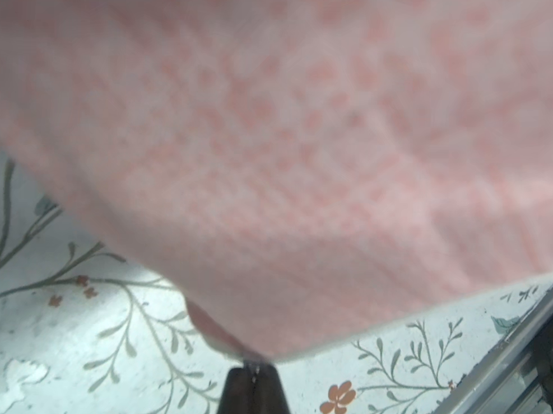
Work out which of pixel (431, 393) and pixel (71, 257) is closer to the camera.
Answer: Pixel (71, 257).
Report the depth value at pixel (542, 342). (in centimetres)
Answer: 25.0 cm.
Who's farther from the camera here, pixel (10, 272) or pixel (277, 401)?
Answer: Pixel (10, 272).
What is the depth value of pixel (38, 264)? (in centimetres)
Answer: 12.0 cm.
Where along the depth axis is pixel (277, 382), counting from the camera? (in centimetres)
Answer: 8.3 cm.
